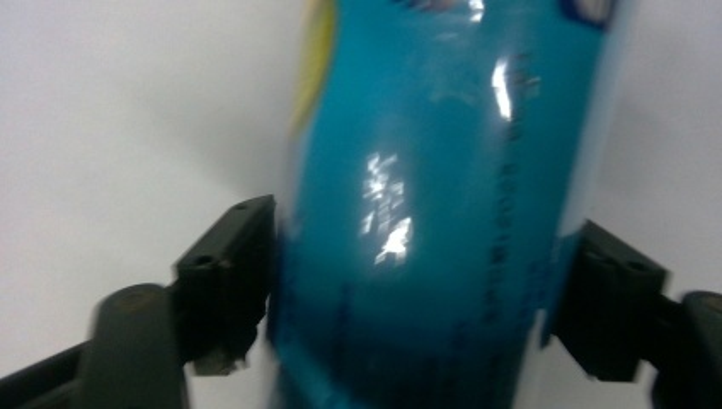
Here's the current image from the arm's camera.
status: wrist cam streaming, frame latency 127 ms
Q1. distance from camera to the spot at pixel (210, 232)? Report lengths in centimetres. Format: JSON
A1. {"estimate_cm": 7.7}

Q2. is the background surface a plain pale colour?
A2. Yes, it's a plain whitish grey.

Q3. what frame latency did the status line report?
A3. 127 ms

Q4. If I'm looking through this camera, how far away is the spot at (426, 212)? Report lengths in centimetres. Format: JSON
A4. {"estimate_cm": 5.8}

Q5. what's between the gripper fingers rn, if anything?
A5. a shiny blue package

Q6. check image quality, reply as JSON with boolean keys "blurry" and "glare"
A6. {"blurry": true, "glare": true}

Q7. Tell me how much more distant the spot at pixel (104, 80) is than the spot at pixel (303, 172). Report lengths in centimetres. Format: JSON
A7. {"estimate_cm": 4.7}

